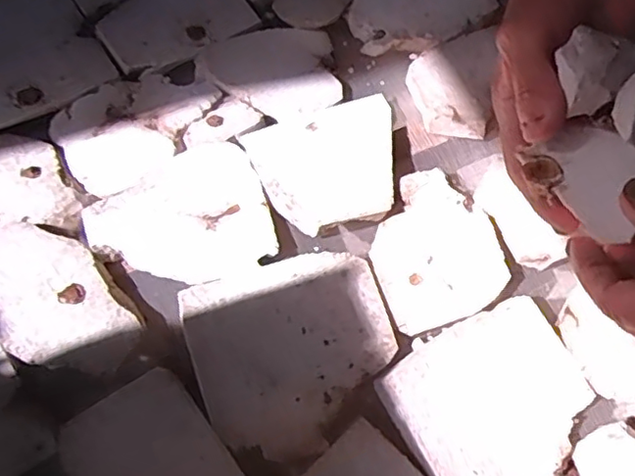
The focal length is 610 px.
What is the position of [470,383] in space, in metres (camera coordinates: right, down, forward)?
(0.089, 0.084, 0.351)

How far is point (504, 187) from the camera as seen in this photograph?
1.295 feet

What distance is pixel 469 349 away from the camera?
357 millimetres

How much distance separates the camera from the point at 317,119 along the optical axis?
0.410m

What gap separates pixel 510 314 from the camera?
37.1cm

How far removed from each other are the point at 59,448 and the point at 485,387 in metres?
0.240

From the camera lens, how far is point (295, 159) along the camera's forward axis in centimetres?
39.2

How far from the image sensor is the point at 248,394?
340mm

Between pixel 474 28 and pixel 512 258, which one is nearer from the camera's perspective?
pixel 512 258

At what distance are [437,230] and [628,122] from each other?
0.137 meters

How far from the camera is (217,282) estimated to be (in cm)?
35.9

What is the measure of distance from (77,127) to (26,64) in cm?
6.4

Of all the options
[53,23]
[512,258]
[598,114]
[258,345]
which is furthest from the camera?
[53,23]

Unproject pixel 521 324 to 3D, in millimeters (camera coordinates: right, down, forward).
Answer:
(123, 52, 367)

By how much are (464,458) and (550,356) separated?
0.268 feet

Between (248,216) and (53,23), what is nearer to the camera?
(248,216)

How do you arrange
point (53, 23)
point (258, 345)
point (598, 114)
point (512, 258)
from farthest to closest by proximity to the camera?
1. point (53, 23)
2. point (512, 258)
3. point (258, 345)
4. point (598, 114)

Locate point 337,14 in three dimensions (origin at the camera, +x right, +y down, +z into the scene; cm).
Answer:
(1.5, -16.6, 45.0)

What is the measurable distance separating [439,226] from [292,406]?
14.4cm

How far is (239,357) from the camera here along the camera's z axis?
34.6cm

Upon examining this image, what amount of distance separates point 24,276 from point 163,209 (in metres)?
0.087

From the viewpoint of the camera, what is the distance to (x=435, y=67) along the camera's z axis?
1.410 ft

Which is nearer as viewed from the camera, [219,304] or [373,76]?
[219,304]
